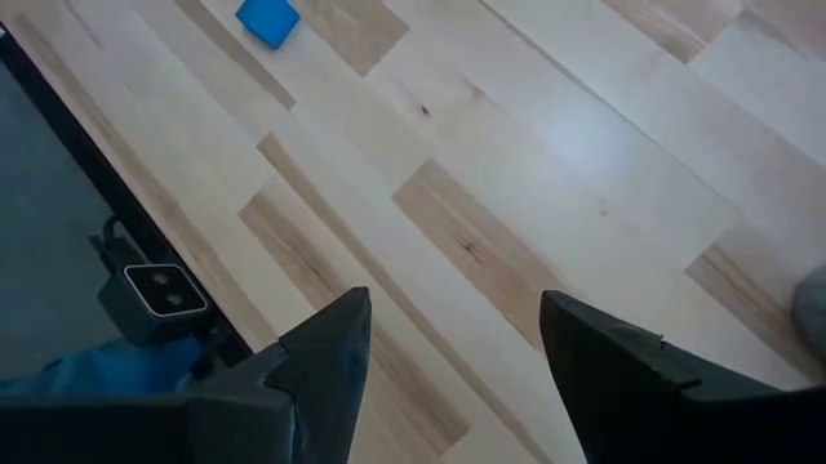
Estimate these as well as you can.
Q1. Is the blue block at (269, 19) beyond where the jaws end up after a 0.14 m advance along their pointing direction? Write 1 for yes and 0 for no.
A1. 1

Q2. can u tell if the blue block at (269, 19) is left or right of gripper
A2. Left.

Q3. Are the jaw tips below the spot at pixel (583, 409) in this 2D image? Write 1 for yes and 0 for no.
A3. 0.

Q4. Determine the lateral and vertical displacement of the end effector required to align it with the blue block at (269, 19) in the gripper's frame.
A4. Left 0.115 m, then up 0.094 m.

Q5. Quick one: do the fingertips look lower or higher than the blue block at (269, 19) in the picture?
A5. Lower.

